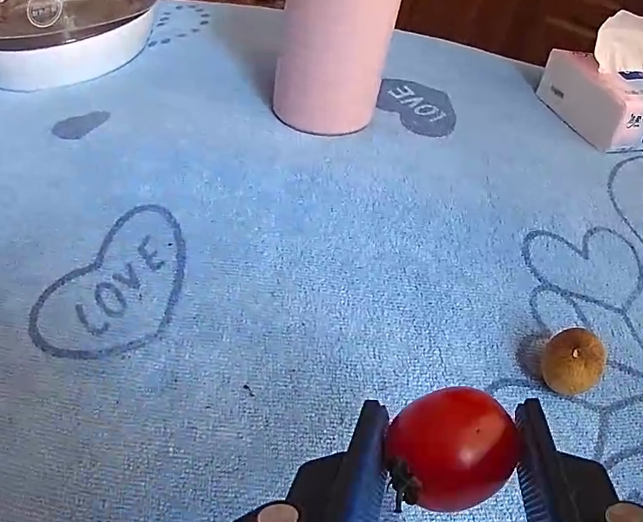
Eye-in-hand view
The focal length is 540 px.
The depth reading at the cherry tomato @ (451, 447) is 3.9 inches.
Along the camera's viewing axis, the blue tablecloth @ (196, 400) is 6.8 inches out.
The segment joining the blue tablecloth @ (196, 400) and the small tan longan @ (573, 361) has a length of 5.3 inches.
